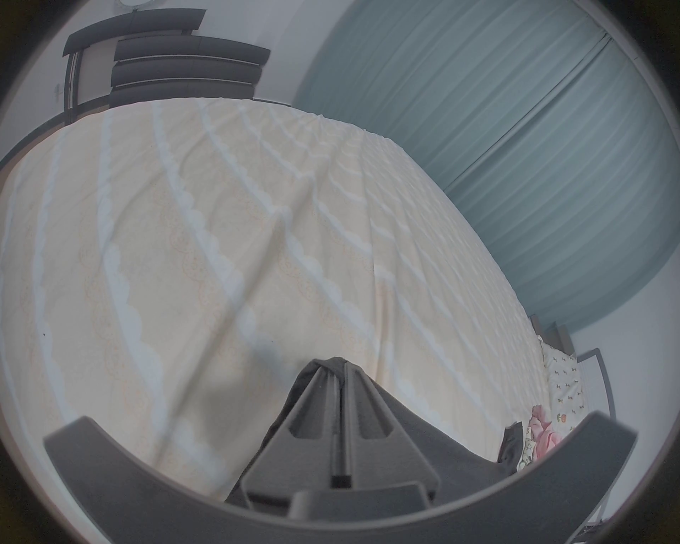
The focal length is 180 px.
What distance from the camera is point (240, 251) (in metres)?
0.142

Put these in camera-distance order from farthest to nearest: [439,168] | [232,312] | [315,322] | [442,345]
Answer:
1. [439,168]
2. [442,345]
3. [315,322]
4. [232,312]

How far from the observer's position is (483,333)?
315 millimetres

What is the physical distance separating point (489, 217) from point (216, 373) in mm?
1508

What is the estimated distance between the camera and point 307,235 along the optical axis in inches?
7.43

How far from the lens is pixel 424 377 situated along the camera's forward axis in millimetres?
178

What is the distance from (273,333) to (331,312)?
2.12 inches

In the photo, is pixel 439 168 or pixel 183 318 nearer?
pixel 183 318

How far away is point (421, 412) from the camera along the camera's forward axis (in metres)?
0.151

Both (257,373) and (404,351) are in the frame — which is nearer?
(257,373)

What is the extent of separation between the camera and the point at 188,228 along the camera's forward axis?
0.412 feet

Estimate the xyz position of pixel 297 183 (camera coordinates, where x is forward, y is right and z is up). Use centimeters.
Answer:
(22.5, -5.6, 11.6)

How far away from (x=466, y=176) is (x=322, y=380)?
1449 mm

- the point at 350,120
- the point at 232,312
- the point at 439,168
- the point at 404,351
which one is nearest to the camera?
the point at 232,312

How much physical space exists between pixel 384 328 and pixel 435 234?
33.1 centimetres

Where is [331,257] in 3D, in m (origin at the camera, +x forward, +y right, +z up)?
(0.191, -0.009, 0.015)

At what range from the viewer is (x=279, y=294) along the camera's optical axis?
0.466 ft

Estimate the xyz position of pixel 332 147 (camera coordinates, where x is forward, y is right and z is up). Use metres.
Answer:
(0.345, -0.015, 0.261)

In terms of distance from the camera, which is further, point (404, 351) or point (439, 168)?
point (439, 168)

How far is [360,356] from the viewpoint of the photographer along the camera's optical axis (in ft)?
0.492

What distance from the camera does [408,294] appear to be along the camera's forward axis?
9.07 inches

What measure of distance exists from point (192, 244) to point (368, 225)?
20.8 centimetres

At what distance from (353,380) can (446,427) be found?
19.5 cm
